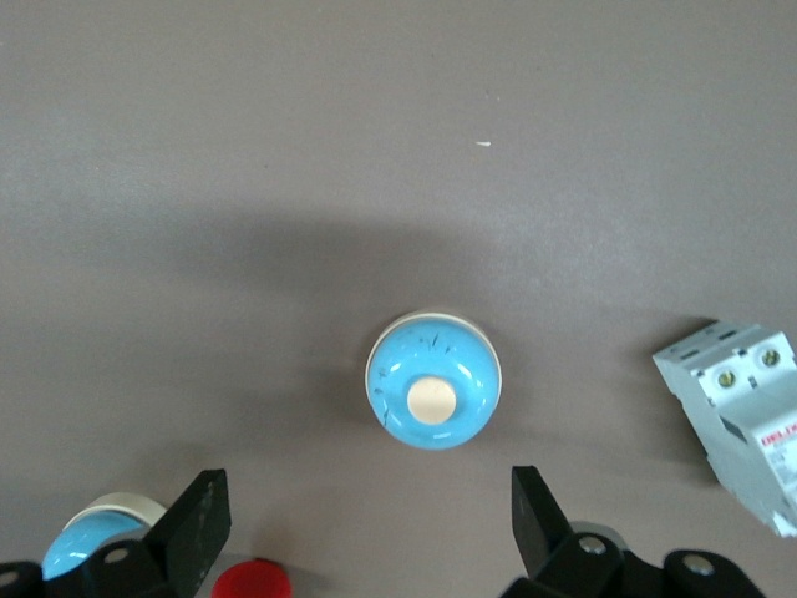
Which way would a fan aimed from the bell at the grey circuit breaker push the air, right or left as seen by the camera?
right
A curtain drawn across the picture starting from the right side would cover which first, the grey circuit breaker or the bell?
the grey circuit breaker
